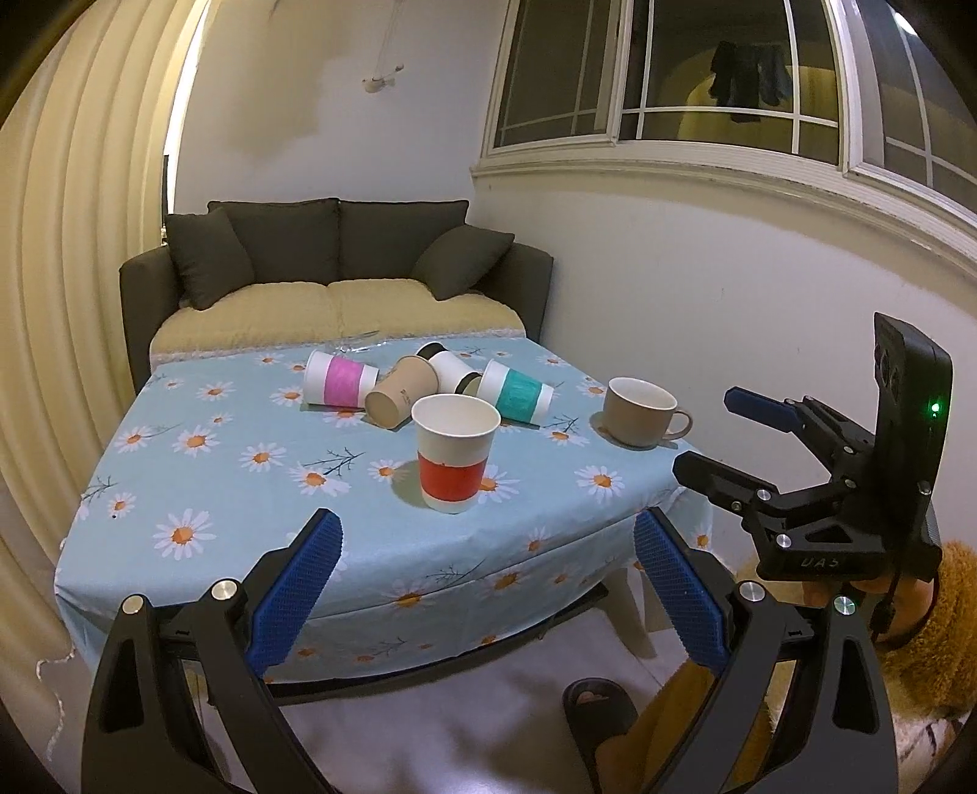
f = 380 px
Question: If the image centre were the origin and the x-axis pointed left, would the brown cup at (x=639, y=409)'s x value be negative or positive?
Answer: Negative.

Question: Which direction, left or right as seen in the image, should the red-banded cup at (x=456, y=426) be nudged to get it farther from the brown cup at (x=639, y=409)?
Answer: Left.

